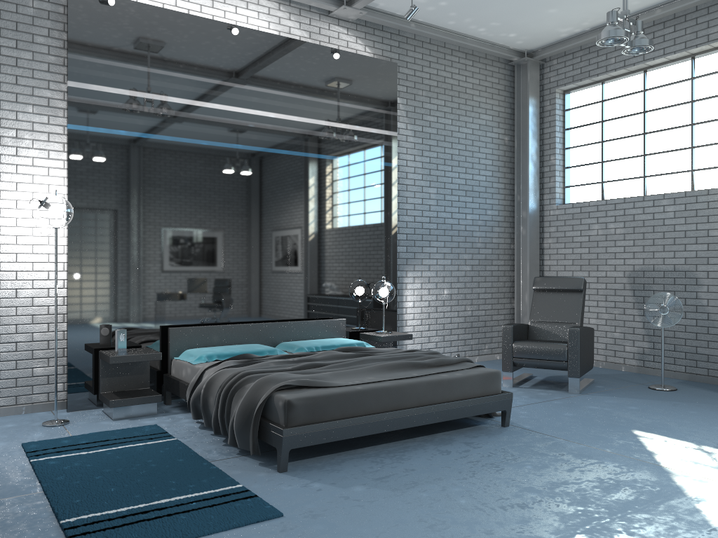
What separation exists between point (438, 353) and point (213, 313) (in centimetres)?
212

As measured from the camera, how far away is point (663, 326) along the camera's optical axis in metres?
6.03

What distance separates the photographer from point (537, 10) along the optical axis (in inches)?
267

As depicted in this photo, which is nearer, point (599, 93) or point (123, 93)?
point (123, 93)

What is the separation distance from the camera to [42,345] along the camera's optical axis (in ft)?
16.8

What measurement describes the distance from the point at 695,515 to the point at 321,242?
426 cm

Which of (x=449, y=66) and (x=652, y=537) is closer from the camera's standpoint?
(x=652, y=537)

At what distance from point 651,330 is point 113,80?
6040 mm

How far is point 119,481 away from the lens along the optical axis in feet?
11.2

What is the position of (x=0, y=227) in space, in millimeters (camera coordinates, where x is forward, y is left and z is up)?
(4949, 2855, 332)

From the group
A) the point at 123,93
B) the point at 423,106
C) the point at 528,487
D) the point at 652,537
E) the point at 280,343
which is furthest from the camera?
the point at 423,106

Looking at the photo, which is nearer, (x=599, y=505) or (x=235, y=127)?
(x=599, y=505)

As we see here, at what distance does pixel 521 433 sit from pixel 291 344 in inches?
89.3

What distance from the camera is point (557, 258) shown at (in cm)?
798

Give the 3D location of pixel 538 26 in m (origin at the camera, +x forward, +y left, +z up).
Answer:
(7.23, -2.08, 2.82)

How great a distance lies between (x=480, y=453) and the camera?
13.0ft

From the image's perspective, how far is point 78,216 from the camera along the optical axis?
5130 mm

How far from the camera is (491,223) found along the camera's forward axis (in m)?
8.05

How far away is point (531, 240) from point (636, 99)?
206cm

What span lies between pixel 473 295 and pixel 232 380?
4391 mm

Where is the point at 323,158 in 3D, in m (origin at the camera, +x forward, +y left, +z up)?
(6.45, 0.37, 1.15)

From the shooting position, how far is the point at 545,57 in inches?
312

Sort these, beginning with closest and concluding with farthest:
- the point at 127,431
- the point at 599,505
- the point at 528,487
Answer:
1. the point at 599,505
2. the point at 528,487
3. the point at 127,431
